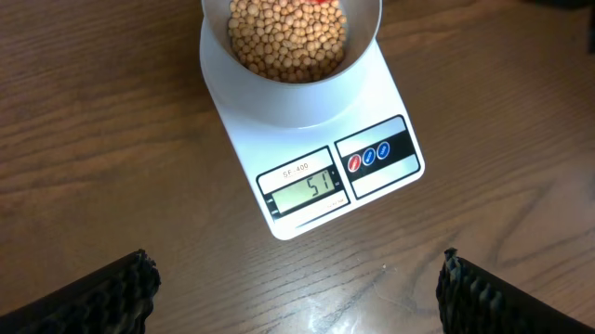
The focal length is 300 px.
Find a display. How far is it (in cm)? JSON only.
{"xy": [314, 186], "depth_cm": 26.0}
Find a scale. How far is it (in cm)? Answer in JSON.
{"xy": [325, 163], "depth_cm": 26.0}
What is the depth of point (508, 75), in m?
0.307
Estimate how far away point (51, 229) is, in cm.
24.8
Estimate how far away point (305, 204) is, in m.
0.259
